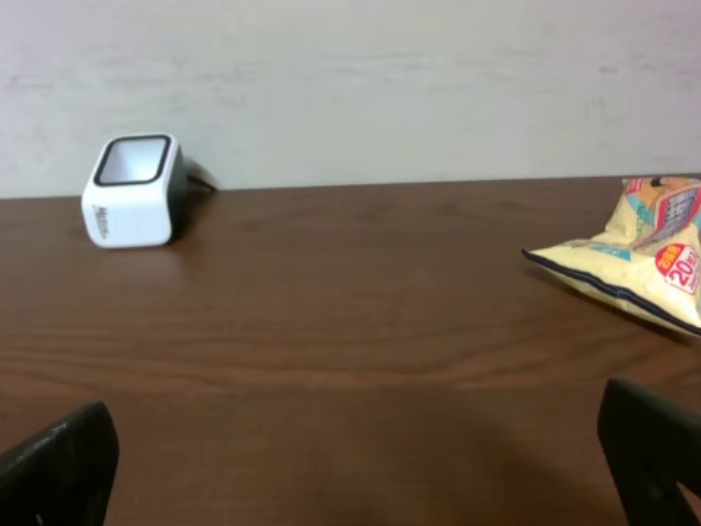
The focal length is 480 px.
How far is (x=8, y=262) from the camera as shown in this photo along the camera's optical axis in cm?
48.6

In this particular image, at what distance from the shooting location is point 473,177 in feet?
1.978

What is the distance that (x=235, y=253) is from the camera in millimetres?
482

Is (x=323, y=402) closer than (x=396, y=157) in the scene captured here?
Yes

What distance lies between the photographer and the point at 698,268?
13.10 inches

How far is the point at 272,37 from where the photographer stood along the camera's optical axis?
51.1 centimetres

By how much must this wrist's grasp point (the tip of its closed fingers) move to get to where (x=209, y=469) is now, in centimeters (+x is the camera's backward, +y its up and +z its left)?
(-17.9, -8.6, 8.1)

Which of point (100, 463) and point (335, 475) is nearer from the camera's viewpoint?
point (100, 463)

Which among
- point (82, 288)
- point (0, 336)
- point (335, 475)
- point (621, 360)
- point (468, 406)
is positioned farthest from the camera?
point (82, 288)

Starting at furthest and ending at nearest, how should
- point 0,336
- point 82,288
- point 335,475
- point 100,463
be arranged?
point 82,288
point 0,336
point 335,475
point 100,463

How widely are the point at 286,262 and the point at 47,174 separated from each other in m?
0.379

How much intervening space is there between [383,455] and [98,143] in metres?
0.520

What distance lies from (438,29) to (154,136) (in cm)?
33.2

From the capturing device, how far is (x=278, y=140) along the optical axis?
0.577 metres

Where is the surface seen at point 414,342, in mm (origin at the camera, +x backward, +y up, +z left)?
(-358, -60, -48)

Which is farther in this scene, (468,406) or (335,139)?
(335,139)

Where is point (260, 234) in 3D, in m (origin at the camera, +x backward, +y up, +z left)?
(-0.514, 0.031, 0.097)

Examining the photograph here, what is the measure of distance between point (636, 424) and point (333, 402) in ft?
0.821

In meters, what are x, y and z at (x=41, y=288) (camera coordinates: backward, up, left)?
(-0.441, -0.024, 0.292)

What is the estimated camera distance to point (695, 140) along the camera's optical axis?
0.575m

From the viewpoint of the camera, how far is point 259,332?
0.376 m

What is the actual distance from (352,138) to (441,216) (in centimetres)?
14.7

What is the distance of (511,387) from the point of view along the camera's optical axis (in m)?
0.317

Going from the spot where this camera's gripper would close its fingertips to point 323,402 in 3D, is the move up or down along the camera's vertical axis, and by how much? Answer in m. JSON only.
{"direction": "down", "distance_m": 0.058}

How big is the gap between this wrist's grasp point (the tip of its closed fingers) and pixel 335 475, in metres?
0.194

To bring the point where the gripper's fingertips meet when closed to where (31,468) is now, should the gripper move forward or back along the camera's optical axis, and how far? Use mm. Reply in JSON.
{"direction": "back", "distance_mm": 27}

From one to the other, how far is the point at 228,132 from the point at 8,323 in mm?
309
